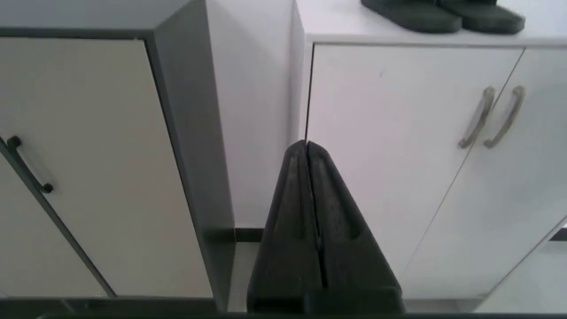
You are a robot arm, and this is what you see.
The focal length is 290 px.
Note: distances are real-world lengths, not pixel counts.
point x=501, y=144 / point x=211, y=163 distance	16.1 inches
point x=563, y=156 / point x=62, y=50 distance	21.0 inches
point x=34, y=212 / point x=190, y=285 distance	11.7 inches
